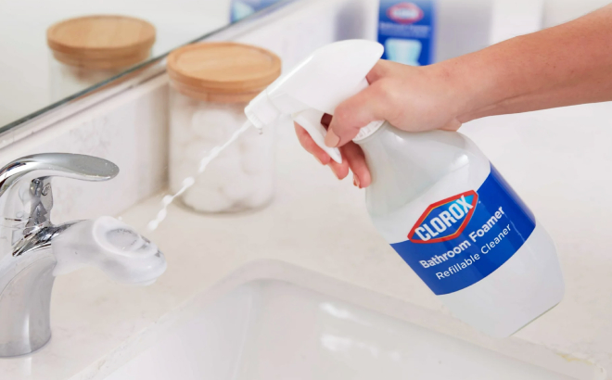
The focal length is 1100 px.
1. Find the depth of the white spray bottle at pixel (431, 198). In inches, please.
29.7in from the camera.
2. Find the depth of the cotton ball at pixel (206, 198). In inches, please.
38.7in from the camera.
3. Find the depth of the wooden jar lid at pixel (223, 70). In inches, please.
37.5in from the camera.
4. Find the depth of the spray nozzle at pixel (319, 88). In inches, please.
29.2in from the camera.
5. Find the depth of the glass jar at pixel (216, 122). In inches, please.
37.4in from the camera.
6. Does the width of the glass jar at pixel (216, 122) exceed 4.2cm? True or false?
true
